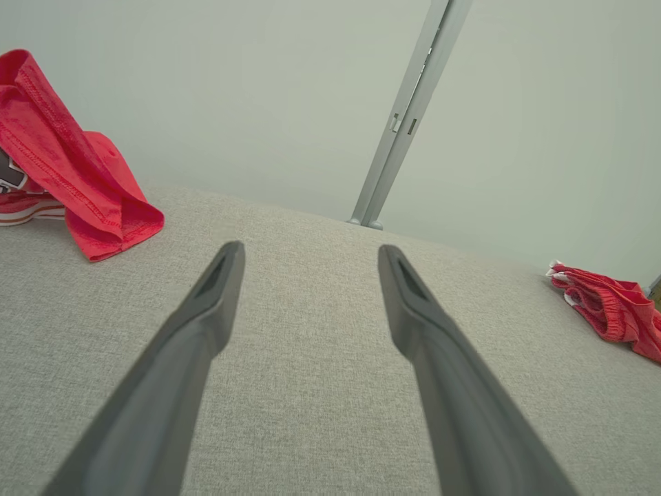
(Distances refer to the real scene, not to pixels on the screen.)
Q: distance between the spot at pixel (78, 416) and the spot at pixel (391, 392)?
0.199 meters
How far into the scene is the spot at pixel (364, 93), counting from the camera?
0.618 meters
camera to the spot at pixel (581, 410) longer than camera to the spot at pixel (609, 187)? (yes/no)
No
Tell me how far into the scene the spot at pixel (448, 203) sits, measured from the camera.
0.792 meters
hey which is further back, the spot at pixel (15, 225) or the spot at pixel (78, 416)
The spot at pixel (15, 225)
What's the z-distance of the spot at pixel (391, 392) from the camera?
0.252 meters
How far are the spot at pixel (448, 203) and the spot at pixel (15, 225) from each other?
0.761 meters
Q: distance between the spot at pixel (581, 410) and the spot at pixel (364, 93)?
0.549 meters
